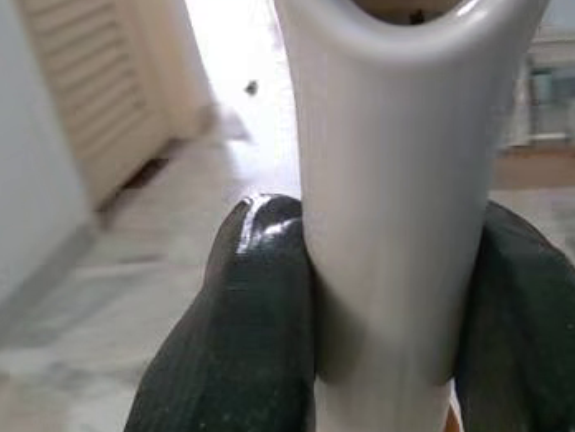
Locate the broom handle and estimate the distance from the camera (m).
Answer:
(394,168), 0.065 m

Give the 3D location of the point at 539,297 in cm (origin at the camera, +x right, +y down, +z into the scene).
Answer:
(2.7, 0.9, 7.0)

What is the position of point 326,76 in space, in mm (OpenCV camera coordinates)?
(4, -13, 62)

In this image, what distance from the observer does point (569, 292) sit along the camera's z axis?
0.071m

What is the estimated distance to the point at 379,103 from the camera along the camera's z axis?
6.2 centimetres

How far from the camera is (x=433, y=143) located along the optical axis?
0.064 m

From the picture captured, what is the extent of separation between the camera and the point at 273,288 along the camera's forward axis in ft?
0.231

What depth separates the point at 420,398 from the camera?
0.301 feet

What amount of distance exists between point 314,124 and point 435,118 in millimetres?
12

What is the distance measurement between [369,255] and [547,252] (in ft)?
0.073

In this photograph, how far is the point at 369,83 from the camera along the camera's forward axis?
0.061m

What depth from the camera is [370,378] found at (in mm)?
87

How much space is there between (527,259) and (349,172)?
0.081ft

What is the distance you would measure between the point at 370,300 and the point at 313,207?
0.042ft

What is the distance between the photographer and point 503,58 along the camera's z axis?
60mm
